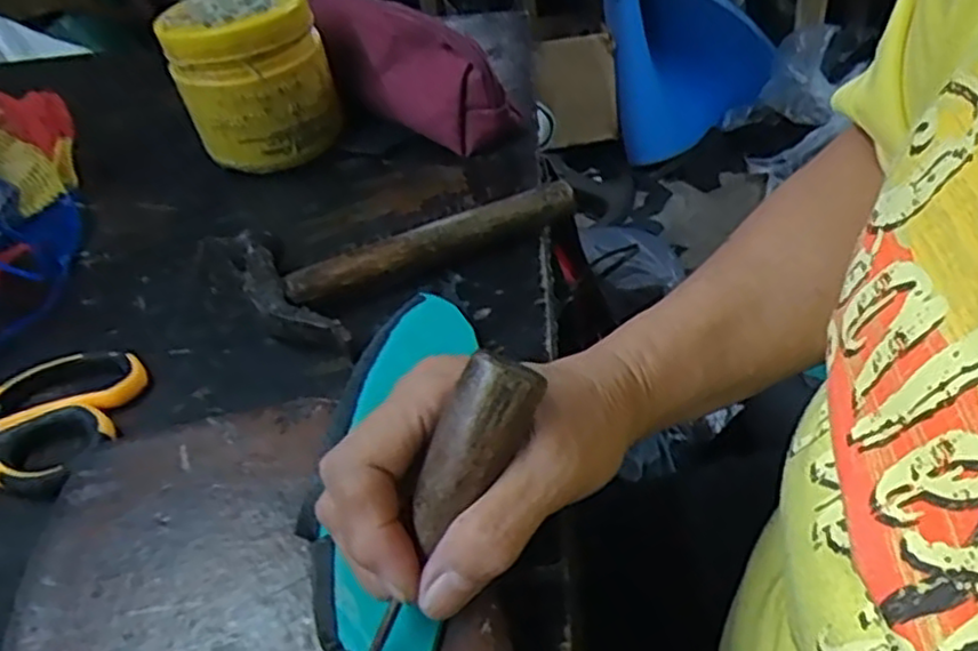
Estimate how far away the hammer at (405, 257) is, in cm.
42.9
